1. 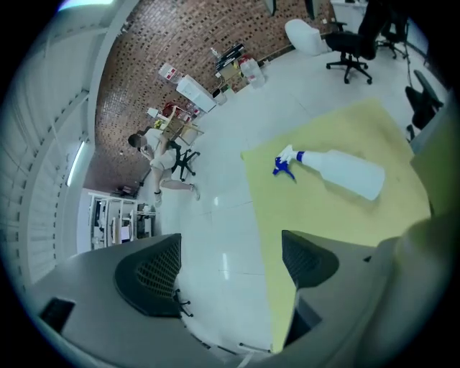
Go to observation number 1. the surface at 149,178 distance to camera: 4.1 m
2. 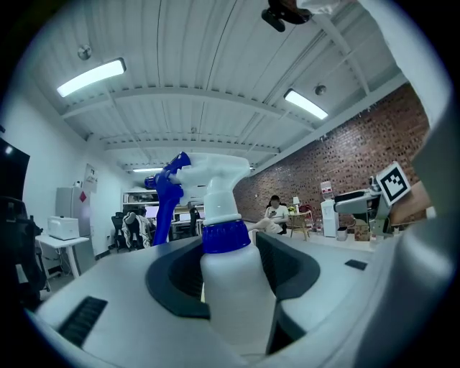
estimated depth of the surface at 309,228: 2.4 m
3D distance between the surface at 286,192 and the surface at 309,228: 1.4 m
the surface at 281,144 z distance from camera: 3.4 m
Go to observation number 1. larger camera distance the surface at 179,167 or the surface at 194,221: the surface at 179,167
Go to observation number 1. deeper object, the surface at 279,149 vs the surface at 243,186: the surface at 243,186
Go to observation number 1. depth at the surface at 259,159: 0.4 m
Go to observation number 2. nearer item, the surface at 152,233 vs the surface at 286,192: the surface at 152,233
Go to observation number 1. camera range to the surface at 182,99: 1.9 m
